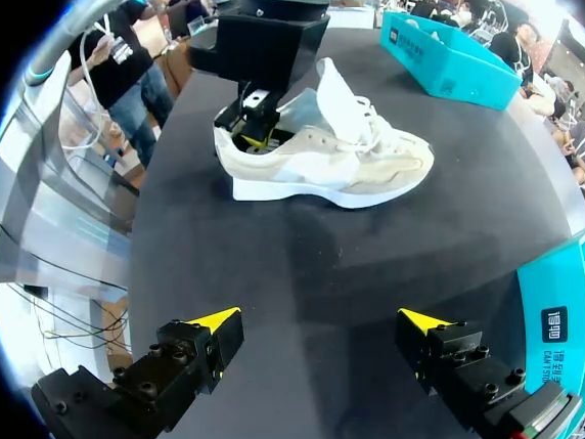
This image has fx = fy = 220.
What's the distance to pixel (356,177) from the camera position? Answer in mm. 236
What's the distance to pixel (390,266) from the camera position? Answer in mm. 238
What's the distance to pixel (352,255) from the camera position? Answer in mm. 251
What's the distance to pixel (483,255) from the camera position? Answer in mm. 217
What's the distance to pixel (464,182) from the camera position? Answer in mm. 267
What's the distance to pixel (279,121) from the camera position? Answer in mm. 259
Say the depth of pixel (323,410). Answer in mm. 178
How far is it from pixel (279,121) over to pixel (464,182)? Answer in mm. 305
